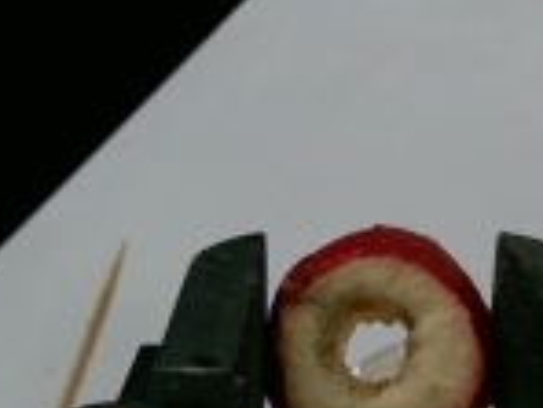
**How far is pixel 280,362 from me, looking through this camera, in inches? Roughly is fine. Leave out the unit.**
3

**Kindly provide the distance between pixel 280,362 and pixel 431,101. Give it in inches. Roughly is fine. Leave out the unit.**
13

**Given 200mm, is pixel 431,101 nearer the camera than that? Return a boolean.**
False

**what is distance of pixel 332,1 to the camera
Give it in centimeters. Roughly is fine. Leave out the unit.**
54

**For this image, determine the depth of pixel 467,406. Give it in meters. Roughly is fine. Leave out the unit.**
0.08

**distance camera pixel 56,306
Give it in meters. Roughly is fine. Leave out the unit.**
0.44

